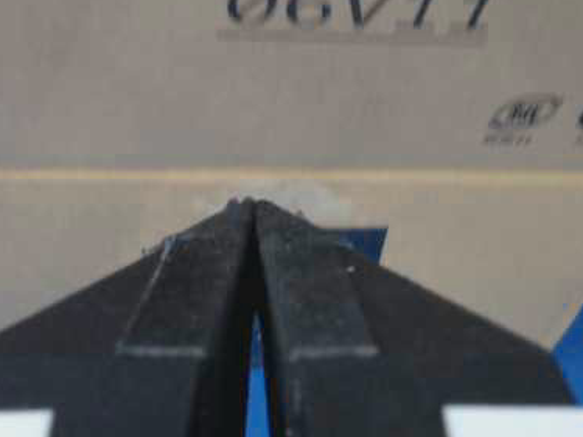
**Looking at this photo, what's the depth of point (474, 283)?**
Roughly 10.9 inches from the viewpoint.

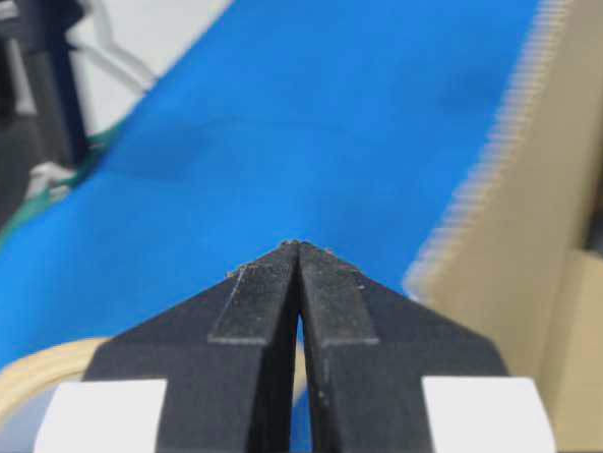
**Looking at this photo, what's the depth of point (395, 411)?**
Roughly 3.1 inches from the viewpoint.

